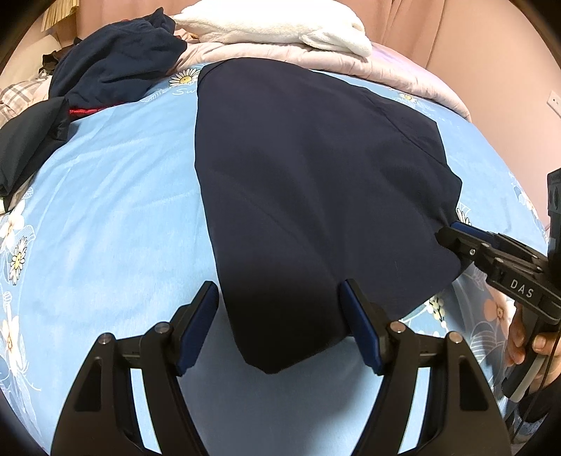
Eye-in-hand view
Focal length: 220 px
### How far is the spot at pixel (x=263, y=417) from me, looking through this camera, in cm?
9.2cm

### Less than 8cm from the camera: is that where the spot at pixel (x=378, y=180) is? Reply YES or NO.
NO

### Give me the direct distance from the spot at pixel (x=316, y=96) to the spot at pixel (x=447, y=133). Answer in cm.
40.0cm

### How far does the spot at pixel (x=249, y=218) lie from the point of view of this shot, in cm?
13.0cm

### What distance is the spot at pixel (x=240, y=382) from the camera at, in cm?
10.3cm

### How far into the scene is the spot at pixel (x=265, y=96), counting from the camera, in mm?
188mm

